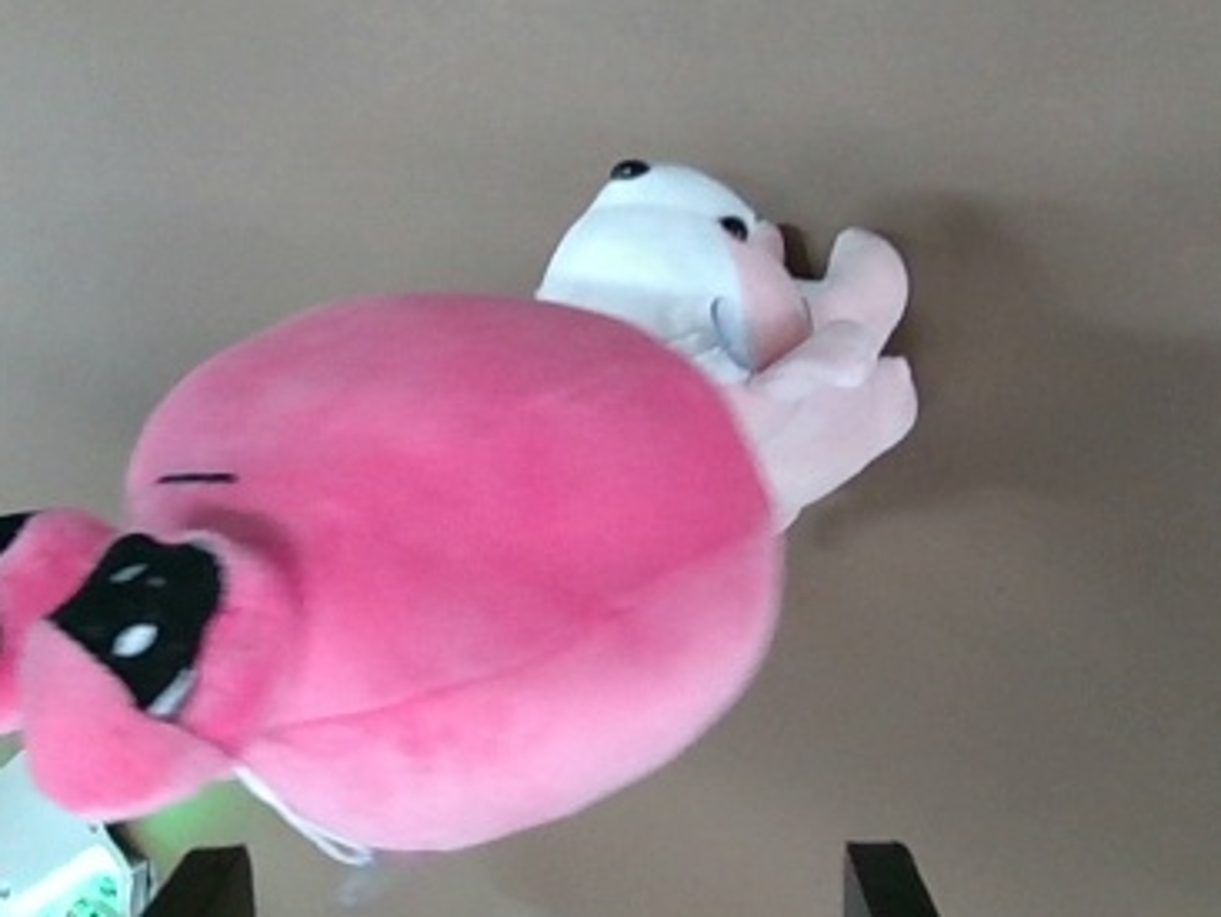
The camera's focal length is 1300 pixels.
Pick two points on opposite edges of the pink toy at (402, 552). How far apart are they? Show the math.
Physical size ≈ 12.5 cm
Opposite edges: (294, 322), (531, 826)
Apparent size = √((531 - 294)² + (826 - 322)²) = 557 px
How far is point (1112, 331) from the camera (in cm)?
51.1
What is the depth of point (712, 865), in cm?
69.0
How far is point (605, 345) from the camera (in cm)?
29.7
